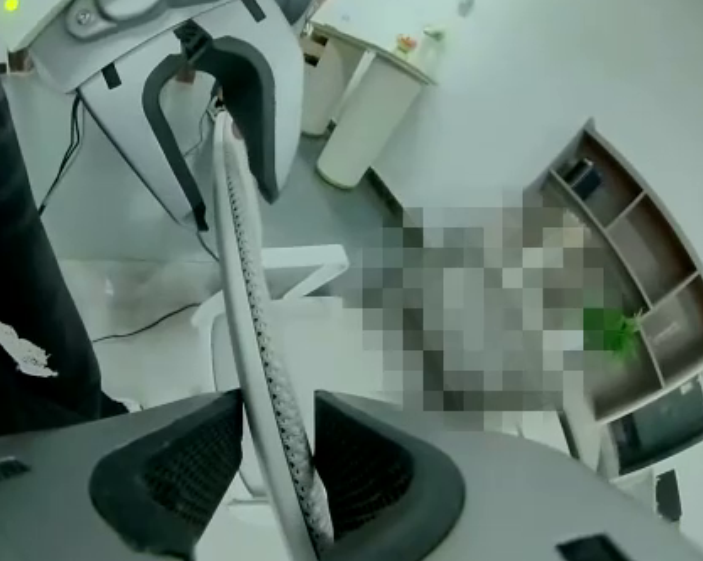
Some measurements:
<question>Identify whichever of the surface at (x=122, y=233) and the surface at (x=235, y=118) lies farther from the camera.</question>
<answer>the surface at (x=122, y=233)</answer>
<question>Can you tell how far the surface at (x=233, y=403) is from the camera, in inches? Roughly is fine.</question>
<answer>3 inches</answer>
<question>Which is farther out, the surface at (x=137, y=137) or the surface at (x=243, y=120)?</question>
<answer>the surface at (x=243, y=120)</answer>
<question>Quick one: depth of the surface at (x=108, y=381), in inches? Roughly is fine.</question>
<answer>21 inches</answer>
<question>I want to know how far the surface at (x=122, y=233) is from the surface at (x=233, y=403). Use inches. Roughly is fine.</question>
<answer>34 inches</answer>
